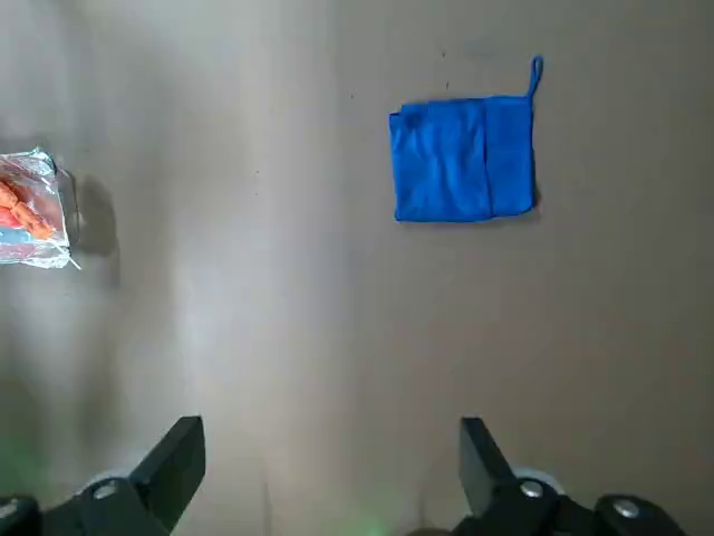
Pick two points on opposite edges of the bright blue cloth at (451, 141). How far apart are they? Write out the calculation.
Physical size: about 16.9 cm
Edges: (392, 145), (531, 137)
Size in pixels = sqrt((531 - 392)^2 + (145 - 137)^2) = 139 px
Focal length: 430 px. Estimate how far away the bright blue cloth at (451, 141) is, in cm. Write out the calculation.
Distance = focal length * physical size / size in pixels = 430 * 16.9 / 139 = 52.3 cm
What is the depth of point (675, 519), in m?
0.597
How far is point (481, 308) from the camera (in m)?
0.572
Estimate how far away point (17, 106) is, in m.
0.588
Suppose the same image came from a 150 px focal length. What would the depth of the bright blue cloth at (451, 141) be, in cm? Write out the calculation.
Distance = focal length * physical size / size in pixels = 150 * 16.9 / 139 = 18.2 cm
